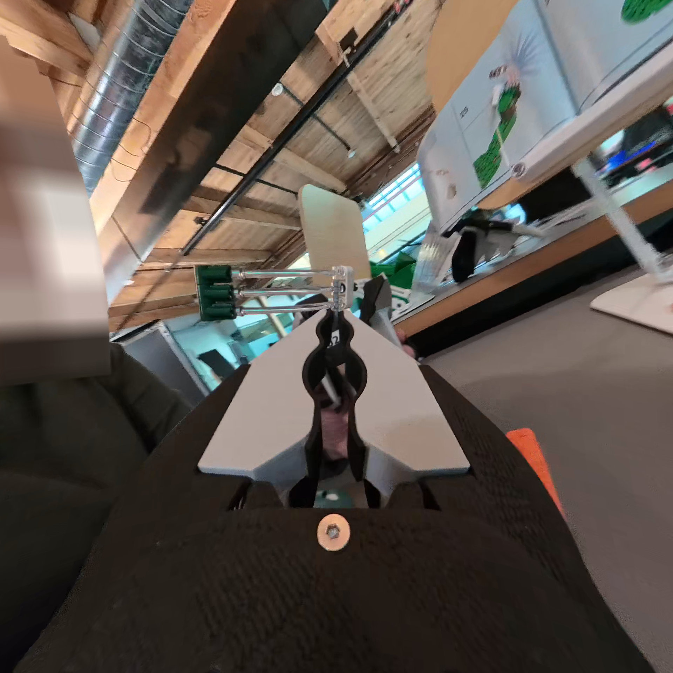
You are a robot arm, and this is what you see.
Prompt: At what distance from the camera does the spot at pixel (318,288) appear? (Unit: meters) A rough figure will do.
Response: roughly 0.14 meters

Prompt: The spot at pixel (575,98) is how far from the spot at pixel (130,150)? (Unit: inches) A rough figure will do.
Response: roughly 119 inches

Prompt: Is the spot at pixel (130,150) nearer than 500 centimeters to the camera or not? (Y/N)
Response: Y

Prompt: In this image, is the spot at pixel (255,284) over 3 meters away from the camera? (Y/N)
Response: Y

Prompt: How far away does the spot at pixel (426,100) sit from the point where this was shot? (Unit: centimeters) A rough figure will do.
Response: roughly 491 centimeters

